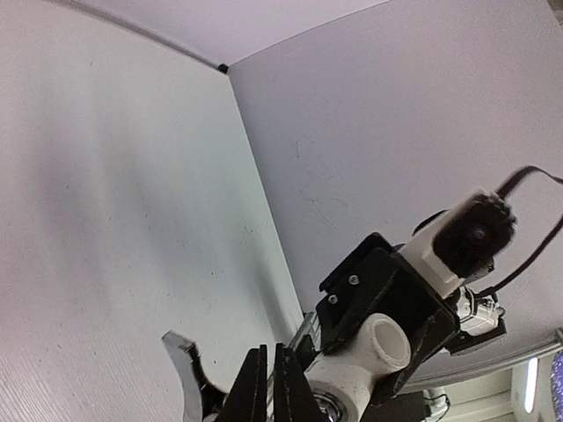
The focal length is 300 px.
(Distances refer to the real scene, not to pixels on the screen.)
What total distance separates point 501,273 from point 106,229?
0.852 meters

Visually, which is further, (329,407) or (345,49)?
(345,49)

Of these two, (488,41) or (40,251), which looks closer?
(40,251)

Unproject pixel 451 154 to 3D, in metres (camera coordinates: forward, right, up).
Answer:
(0.632, 0.431, 0.124)

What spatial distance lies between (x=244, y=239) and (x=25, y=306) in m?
0.455

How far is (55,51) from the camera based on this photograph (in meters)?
0.284

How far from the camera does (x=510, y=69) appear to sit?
54.0 cm

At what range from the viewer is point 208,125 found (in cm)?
60.9

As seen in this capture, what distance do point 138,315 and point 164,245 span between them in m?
0.111

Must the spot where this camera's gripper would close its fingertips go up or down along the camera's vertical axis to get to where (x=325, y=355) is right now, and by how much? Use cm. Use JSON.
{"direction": "down", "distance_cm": 2.4}

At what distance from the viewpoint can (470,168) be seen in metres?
0.619

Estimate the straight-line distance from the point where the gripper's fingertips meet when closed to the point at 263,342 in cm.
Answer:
52.1

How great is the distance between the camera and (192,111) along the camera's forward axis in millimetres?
562

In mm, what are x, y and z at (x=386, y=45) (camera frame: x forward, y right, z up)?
(654, 288, 410)

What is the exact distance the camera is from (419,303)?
0.173 meters

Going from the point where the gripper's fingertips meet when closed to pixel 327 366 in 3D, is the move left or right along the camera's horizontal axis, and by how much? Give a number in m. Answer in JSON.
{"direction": "right", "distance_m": 0.025}

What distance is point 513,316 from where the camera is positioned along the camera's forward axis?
0.601 m

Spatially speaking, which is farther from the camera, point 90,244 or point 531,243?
point 531,243

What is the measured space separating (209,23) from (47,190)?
0.507 metres

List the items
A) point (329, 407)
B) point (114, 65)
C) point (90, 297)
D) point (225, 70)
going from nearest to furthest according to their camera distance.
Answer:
point (329, 407), point (90, 297), point (114, 65), point (225, 70)

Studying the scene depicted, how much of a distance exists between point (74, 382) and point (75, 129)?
287mm

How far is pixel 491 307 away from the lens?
1.206ft

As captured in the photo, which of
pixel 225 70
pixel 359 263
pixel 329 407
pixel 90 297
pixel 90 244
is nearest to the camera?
pixel 329 407

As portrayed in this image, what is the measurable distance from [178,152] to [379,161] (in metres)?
0.473

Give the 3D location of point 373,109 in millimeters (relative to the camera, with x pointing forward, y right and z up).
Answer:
(691, 247, 239)

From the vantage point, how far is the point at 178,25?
53.2cm

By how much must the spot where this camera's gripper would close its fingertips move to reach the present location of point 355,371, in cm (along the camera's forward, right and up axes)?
(2.4, 3.7, -2.3)
